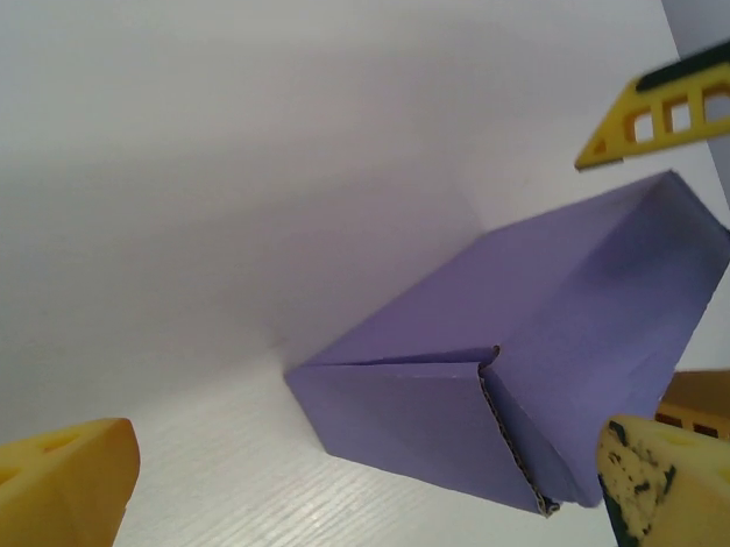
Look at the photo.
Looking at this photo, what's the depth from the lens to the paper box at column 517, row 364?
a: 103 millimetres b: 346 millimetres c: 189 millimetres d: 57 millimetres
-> a: 103 millimetres
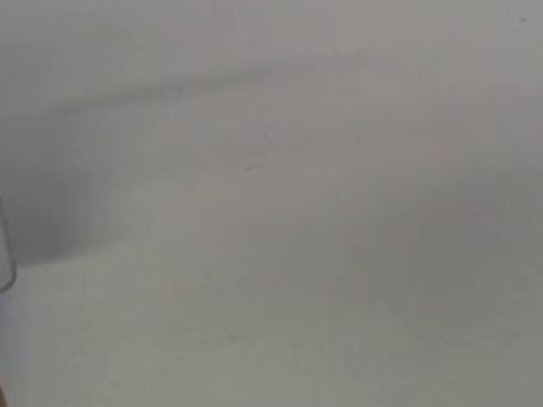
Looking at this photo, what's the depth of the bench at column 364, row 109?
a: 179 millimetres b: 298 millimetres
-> b: 298 millimetres
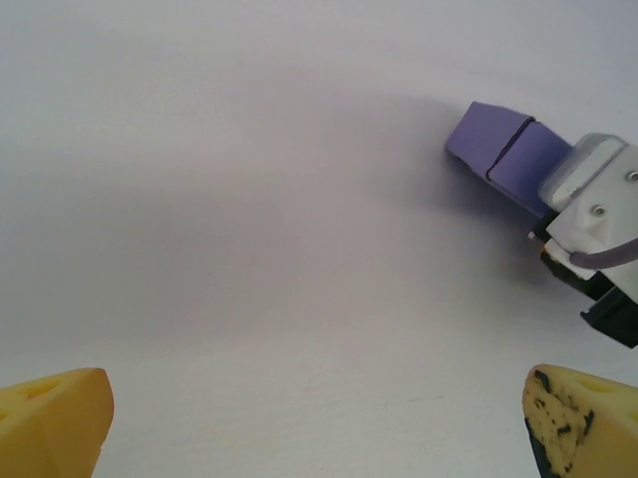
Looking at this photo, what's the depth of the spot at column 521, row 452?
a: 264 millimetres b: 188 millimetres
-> a: 264 millimetres
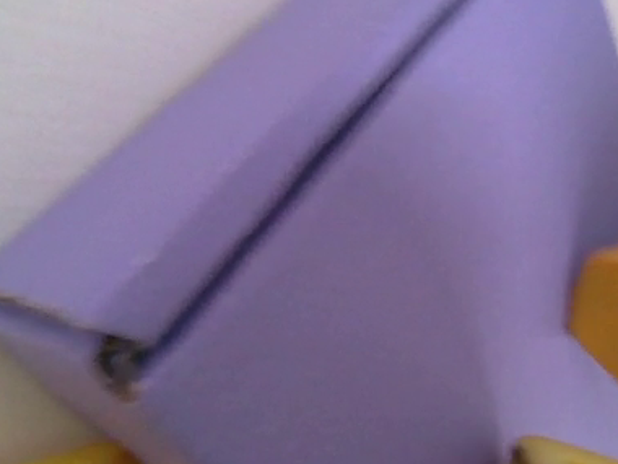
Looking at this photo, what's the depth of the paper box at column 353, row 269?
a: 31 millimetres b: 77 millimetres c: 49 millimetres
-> b: 77 millimetres
